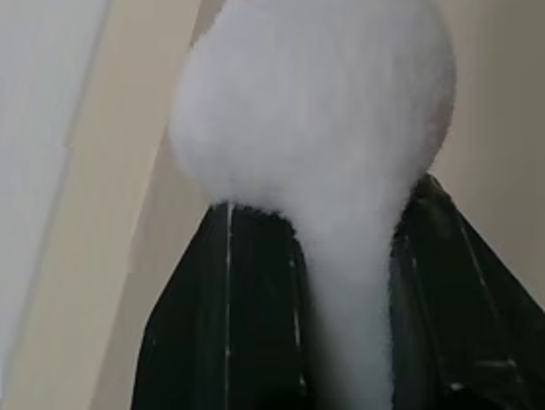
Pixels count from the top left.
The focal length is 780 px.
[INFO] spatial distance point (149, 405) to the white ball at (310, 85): 33 mm
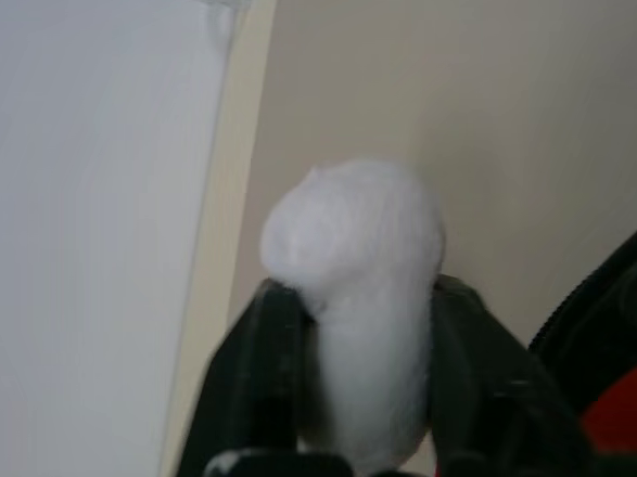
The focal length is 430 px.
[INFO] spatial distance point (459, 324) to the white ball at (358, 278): 17 mm
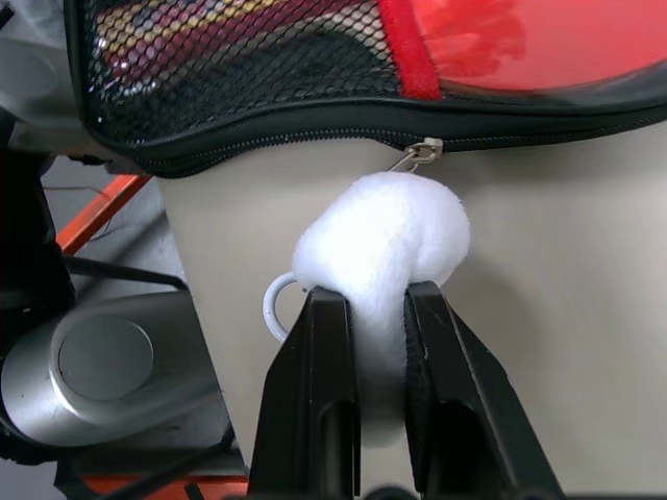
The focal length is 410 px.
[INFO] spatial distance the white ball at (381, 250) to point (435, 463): 38 mm
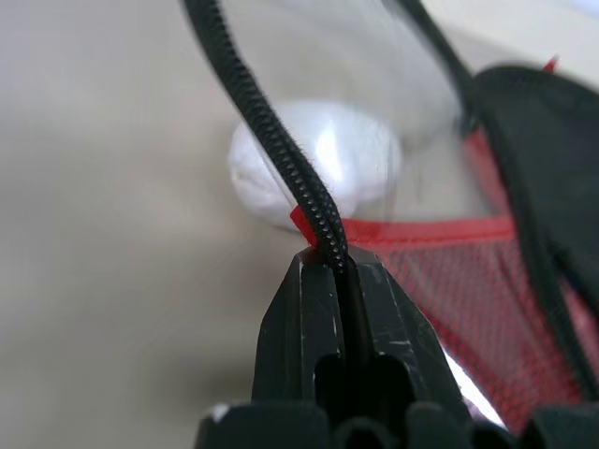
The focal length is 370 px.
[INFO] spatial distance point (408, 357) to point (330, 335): 13 mm
